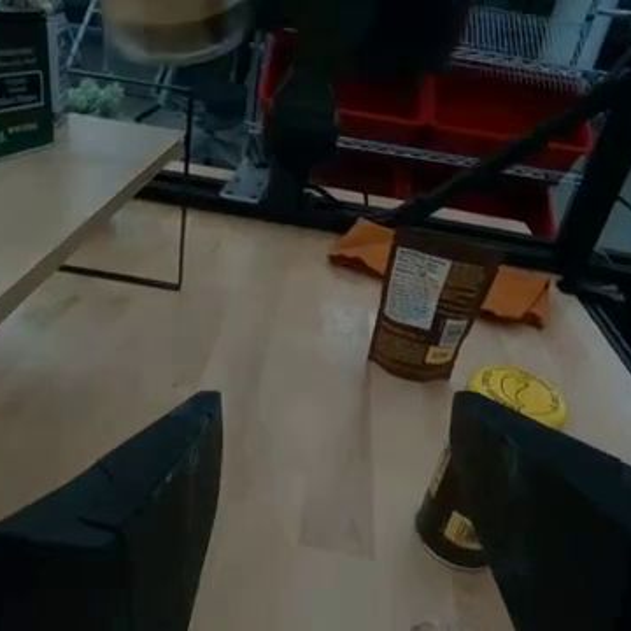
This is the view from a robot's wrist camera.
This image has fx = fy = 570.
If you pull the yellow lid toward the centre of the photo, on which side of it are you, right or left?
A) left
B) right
A) left
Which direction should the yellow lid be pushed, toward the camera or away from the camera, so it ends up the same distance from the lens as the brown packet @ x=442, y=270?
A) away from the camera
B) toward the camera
A) away from the camera
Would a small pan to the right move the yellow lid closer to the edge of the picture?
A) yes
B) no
B) no
